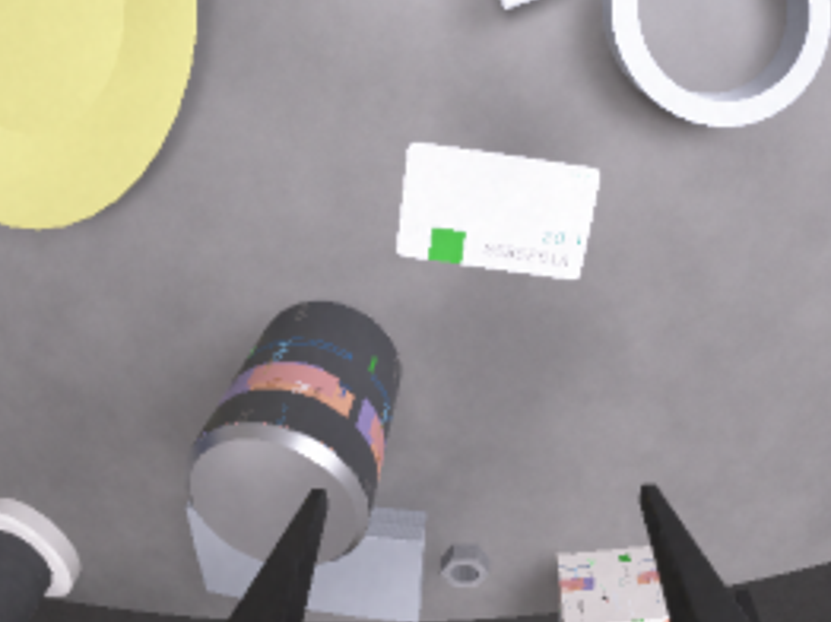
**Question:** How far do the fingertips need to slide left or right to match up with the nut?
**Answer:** left: 9mm

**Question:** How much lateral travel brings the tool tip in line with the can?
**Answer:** left: 63mm

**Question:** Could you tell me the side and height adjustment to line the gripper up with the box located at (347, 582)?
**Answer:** left: 78mm, down: 225mm

